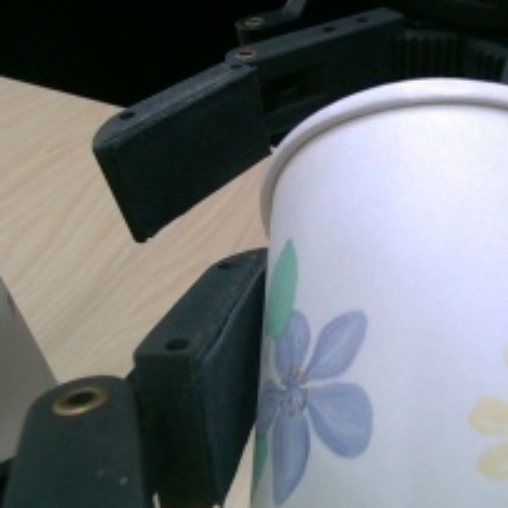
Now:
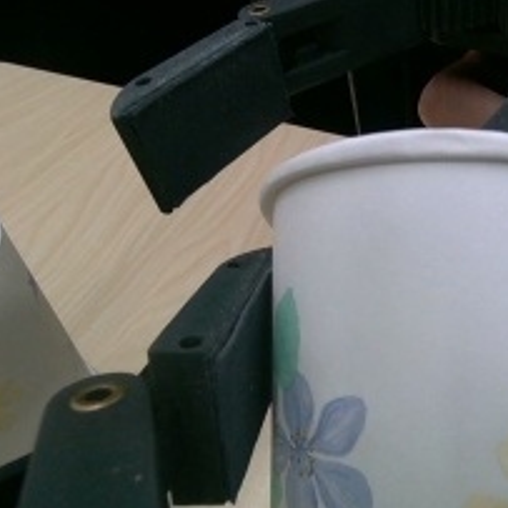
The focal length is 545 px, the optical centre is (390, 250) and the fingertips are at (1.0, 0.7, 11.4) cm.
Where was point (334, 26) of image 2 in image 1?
[314, 71]
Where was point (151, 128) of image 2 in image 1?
[131, 161]
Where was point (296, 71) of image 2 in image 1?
[278, 111]
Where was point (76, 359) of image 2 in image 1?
[49, 377]
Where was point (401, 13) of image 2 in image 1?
[378, 62]
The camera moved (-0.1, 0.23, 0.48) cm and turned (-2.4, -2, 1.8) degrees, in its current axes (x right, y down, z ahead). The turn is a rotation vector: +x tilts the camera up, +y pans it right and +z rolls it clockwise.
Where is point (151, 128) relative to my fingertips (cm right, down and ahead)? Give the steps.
Match in image 1: (131, 161)
Lens distortion: small
Without the rotation = (131, 161) rotated by (2.4, 2, -1.8) degrees = (149, 147)
Disparity in y = 147 − 128 = 19 px
Pixels from centre = 147 − 250 = -103 px
Depth = (focal length × move down − pixels from centre × move ahead) ÷ disparity = (545 × 0.23 − (-103) × 0.48) ÷ 19 = (125.35 − (-49.44)) ÷ 19 = 174.79 ÷ 19 = 9.2 cm
Right of the camera = (x − centre x) × depth ÷ focal length = (151 − 390) × 9.2 ÷ 545 = -4.0 cm
Down from the camera = (y − centre y) × depth ÷ focal length = (128 − 250) × 9.2 ÷ 545 = -2.1 cm
Offset = (right, down, depth) − fingertips = (-4.0, -2.1, 9.2) − (1.0, 0.7, 11.4) = (-5.0, -2.8, -2.2) cm
Would the fingertips close on that exact spot? no
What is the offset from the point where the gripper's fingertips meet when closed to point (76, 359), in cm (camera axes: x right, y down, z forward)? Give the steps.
Match in image 1: (49, 377)
Lens distortion: small
Without the rotation = (49, 377) rotated by (2.4, 2, -1.8) degrees = (81, 361)
Disparity in x = 81 − 76 = 5 px, too small to triangulate
Estimated depth ≈ 17.7 cm
Right of the camera = (x − centre x) × depth ÷ focal length = (76 − 390) × 17.7 ÷ 545 = -10.2 cm
Down from the camera = (y − centre y) × depth ÷ focal length = (359 − 250) × 17.7 ÷ 545 = 3.5 cm
Offset = (right, down, depth) − fingertips = (-10.2, 3.5, 17.7) − (1.0, 0.7, 11.4) = (-11.2, 2.8, 6.3) cm
Would the fingertips close on that exact spot? no
